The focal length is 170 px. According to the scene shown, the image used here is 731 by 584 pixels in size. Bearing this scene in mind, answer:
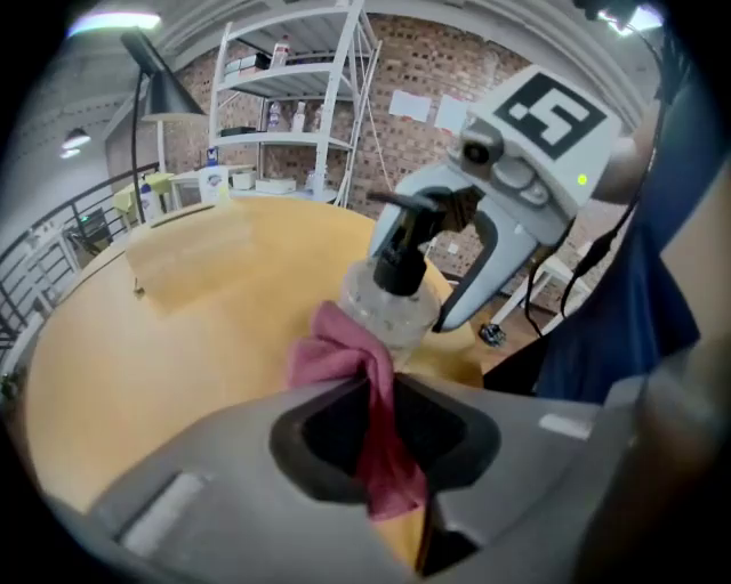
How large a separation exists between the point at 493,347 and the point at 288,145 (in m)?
2.478

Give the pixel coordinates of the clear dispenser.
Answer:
(393, 305)

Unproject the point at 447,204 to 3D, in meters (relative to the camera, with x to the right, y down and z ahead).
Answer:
(0.060, -0.068, 0.125)

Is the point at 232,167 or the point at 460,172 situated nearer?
the point at 460,172

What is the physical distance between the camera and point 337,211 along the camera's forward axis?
54.4cm

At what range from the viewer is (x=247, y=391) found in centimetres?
13.1

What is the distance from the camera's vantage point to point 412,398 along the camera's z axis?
0.267ft

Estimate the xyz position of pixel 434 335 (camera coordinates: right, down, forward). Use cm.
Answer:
(9.0, 6.9, 23.9)

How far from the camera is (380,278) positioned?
11.6 cm

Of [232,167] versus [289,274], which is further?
[232,167]

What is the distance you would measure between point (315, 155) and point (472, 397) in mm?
1707

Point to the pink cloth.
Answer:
[383,439]

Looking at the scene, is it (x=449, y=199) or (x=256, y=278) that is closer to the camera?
(x=449, y=199)

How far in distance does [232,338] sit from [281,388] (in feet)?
0.286

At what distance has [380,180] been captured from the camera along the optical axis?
1233 mm

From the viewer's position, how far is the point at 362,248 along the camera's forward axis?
0.387m

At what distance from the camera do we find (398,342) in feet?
0.370

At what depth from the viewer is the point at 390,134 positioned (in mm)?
1006

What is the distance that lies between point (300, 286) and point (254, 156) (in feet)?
6.258
